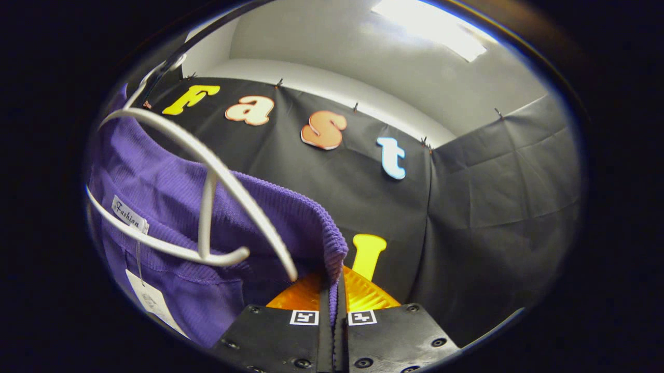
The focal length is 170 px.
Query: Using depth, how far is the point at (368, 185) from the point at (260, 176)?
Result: It's about 44.5cm.
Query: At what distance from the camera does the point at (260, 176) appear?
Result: Approximately 56.6cm.
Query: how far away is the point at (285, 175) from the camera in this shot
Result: Roughly 60.2cm.
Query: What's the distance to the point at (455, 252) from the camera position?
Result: Approximately 57.4cm.
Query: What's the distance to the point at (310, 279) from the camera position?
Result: Somewhere near 11.0cm.
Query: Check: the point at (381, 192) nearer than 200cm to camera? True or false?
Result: True
